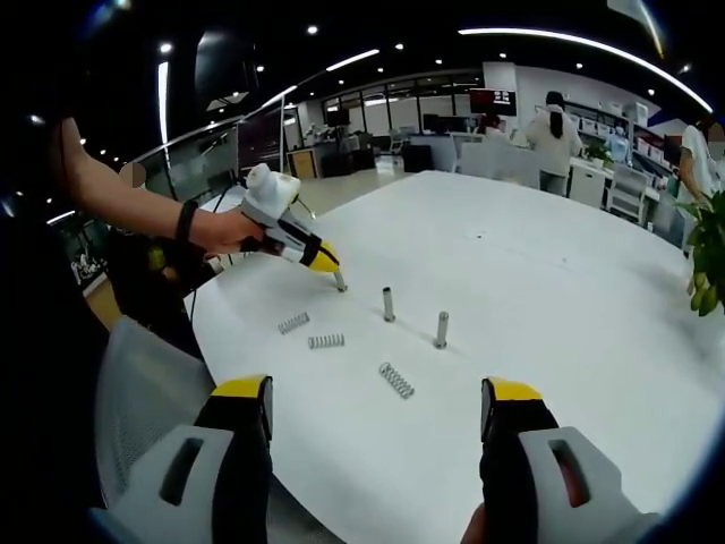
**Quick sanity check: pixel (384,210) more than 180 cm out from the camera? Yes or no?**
No

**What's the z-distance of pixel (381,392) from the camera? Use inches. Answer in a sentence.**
Seen from the camera, pixel (381,392) lies at a depth of 10.1 in.

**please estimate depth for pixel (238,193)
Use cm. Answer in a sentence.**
Along the camera's viewing axis, pixel (238,193) is 61.8 cm out.

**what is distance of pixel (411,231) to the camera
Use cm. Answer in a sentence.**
The range from the camera to pixel (411,231) is 57.5 cm.

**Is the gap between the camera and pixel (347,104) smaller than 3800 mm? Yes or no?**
No

